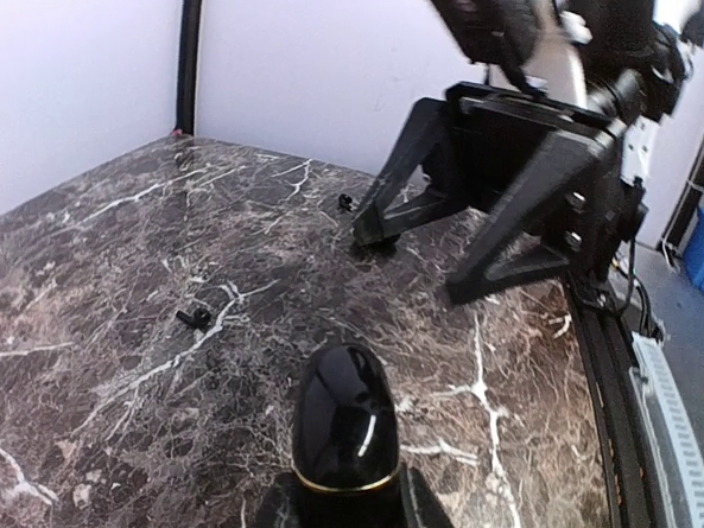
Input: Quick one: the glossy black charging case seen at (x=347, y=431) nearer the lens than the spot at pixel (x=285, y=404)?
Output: Yes
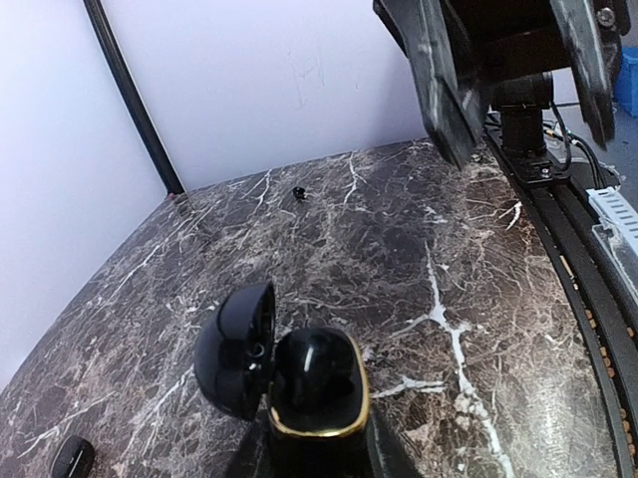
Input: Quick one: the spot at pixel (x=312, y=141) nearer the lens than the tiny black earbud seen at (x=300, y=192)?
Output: No
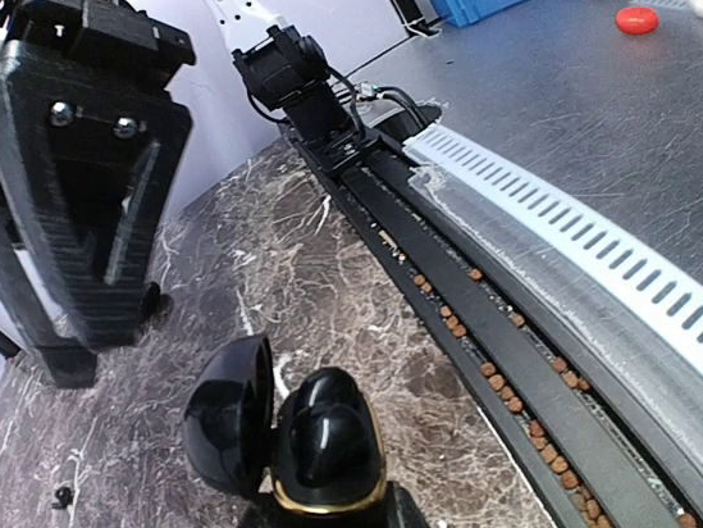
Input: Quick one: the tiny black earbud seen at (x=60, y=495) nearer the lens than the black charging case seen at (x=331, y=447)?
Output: No
